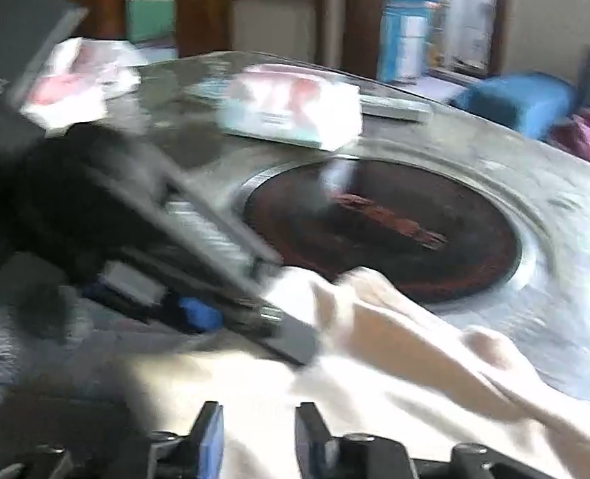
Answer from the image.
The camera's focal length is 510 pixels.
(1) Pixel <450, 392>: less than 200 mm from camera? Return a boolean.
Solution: false
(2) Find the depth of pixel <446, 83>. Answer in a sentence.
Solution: The distance from the camera to pixel <446, 83> is 378.1 cm.
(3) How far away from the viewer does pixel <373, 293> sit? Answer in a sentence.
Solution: Pixel <373, 293> lies at roughly 30.9 cm from the camera.
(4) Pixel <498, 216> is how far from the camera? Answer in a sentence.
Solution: From the lens, pixel <498, 216> is about 43.3 cm away.
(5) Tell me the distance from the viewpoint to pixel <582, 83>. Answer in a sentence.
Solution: Pixel <582, 83> is at a depth of 163.2 cm.
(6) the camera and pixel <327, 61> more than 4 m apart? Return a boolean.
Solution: false
